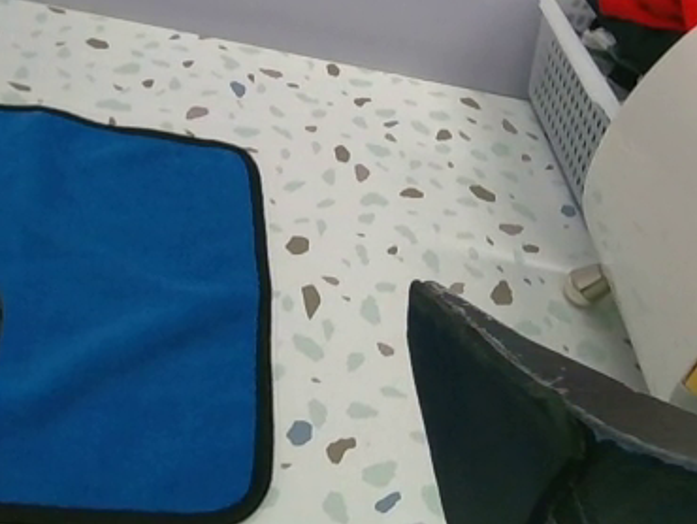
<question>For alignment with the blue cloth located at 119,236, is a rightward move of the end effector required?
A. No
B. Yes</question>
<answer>A.</answer>
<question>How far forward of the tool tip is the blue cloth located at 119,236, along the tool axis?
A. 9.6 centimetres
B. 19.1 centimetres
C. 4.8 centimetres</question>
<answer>B.</answer>
